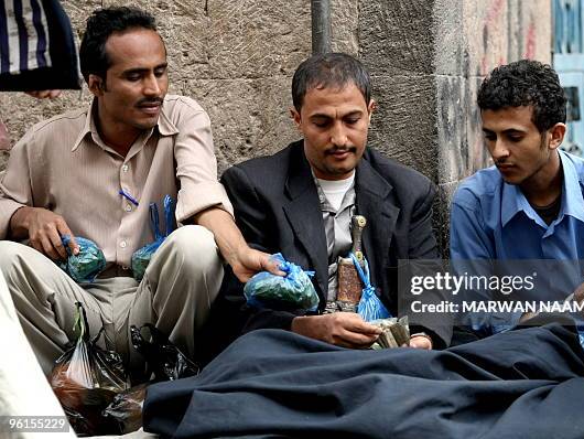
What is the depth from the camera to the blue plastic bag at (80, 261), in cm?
504.3
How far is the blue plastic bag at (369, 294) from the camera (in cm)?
492.6
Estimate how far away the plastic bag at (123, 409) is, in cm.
468.4
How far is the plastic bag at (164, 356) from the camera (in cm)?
491.0
